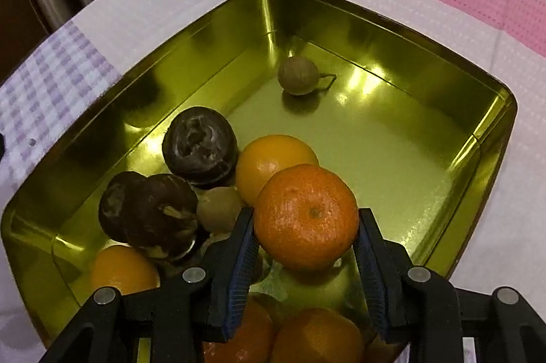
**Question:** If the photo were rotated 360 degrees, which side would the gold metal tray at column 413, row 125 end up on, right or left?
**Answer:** Right.

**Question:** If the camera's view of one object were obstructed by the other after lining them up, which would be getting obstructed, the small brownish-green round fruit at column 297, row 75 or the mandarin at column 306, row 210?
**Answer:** The small brownish-green round fruit.

